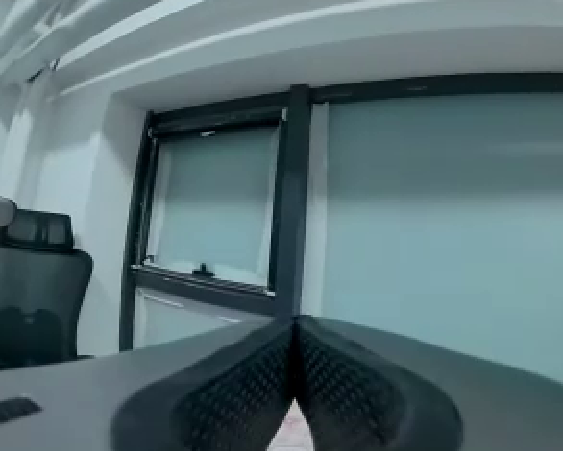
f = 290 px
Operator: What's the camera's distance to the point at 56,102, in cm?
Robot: 155.5 cm.
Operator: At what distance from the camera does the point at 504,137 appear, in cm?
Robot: 85.9 cm.
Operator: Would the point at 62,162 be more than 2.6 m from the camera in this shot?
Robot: No.
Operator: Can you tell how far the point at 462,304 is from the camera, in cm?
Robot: 91.9 cm.
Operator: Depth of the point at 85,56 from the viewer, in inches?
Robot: 49.6 in.
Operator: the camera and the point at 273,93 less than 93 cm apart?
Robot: No.
